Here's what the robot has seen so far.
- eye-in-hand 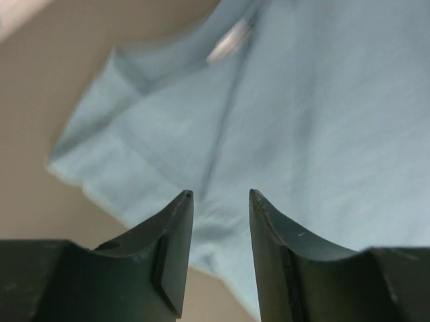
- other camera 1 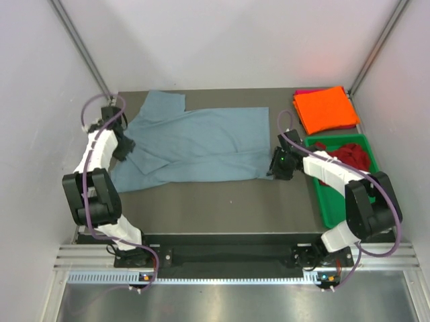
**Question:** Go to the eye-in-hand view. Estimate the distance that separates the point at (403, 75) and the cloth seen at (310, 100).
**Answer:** Best guess: 8.7 cm.

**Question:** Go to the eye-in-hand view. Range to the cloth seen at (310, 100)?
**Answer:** Its depth is about 23.0 cm.

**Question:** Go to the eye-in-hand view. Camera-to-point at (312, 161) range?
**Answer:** 25.2 cm or so.

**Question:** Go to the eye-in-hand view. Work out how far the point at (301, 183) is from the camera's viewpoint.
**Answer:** Its depth is about 26.1 cm.

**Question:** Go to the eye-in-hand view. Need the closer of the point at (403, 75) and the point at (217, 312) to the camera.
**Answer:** The point at (403, 75) is in front.

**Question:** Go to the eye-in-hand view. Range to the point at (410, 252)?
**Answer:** Somewhere near 3.3 cm.

